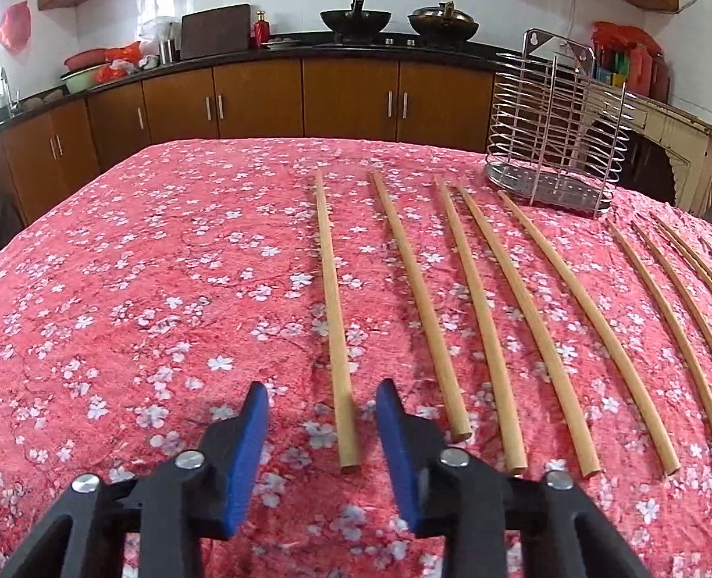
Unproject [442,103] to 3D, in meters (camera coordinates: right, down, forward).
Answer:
(0.350, -0.724, 1.245)

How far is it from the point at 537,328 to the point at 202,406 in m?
0.15

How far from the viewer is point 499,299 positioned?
7.21 inches

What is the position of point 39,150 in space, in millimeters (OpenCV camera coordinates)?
(-1367, -639, 1028)

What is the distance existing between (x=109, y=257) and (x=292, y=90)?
1307mm

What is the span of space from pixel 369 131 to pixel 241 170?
1.16 metres

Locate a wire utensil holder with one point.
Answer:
[555, 139]

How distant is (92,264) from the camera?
19.4cm

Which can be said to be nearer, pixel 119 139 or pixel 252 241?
pixel 252 241

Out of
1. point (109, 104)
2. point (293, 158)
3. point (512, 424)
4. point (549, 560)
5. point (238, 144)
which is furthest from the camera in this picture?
point (109, 104)

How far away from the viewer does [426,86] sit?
1213 millimetres

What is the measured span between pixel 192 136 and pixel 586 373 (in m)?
1.66

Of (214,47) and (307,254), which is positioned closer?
(307,254)

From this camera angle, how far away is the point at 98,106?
1261mm

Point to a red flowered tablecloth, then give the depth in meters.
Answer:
(121, 302), 0.166 meters

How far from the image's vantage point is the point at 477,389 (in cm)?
13.6

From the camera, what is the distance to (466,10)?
1.39 m

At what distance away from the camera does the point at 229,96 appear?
4.159 feet

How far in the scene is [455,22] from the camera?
3.841 ft
